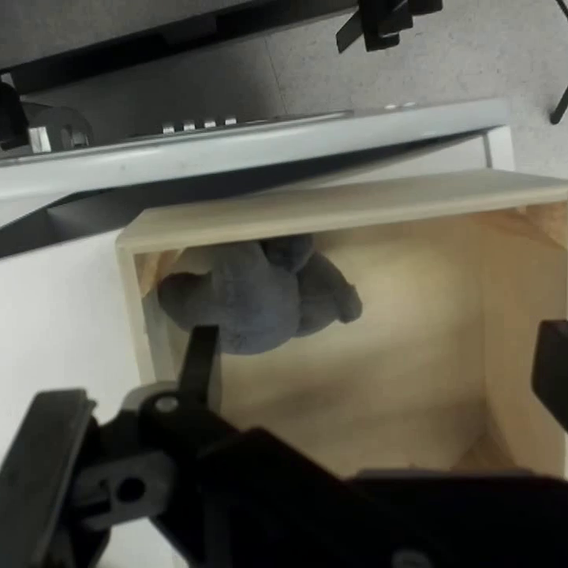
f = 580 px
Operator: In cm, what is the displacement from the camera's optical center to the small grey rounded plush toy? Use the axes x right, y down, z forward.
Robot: 0.0, 0.3, 17.5
